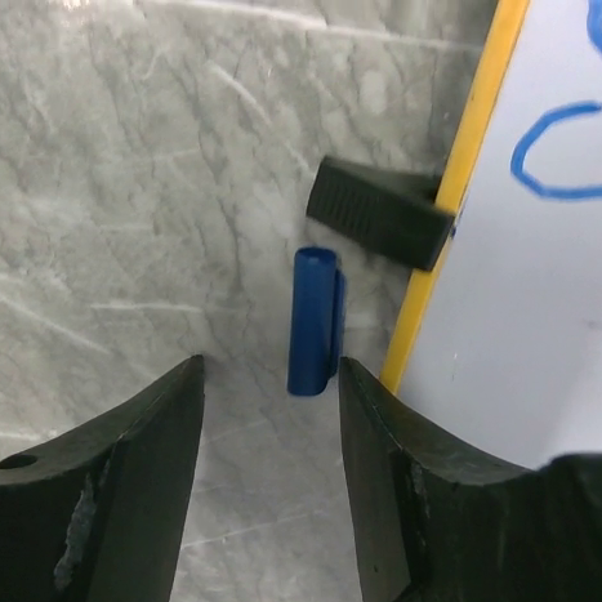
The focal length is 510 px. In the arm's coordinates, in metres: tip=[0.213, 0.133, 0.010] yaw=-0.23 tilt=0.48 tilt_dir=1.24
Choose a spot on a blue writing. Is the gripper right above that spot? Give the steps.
Blue writing: at (584, 108)
Where the gripper would land: (268, 364)
Offset right in the picture ≈ 0.057 m
Offset up in the picture ≈ 0.073 m
Picture right, in the arm's axes = (cos(yaw), sin(yaw)) = (cos(-0.23), sin(-0.23)) = (0.974, -0.228)
Picture up, in the arm's axes = (-sin(yaw), cos(yaw)) = (0.228, 0.974)
Move = offset right * picture right + offset up * picture up = 0.057 * (0.974, -0.228) + 0.073 * (0.228, 0.974) = (0.072, 0.058) m
Target = tip + move = (0.213, 0.133) + (0.072, 0.058) = (0.285, 0.191) m
Length of the move = sqrt(0.072^2 + 0.058^2) = 0.092 m
Lined up (within 0.02 m)? 0.092 >= 0.02, so no
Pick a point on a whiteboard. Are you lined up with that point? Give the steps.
Whiteboard: at (551, 351)
Where the gripper would land: (268, 364)
Offset right in the picture ≈ 0.058 m
Offset up in the picture ≈ 0.026 m
Picture right, in the arm's axes = (cos(yaw), sin(yaw)) = (cos(-0.23), sin(-0.23)) = (0.974, -0.228)
Picture up, in the arm's axes = (-sin(yaw), cos(yaw)) = (0.228, 0.974)
Move = offset right * picture right + offset up * picture up = 0.058 * (0.974, -0.228) + 0.026 * (0.228, 0.974) = (0.062, 0.012) m
Target = tip + move = (0.213, 0.133) + (0.062, 0.012) = (0.275, 0.145) m
Length of the move = sqrt(0.062^2 + 0.012^2) = 0.063 m
Lined up (within 0.02 m)? 0.063 >= 0.02, so no
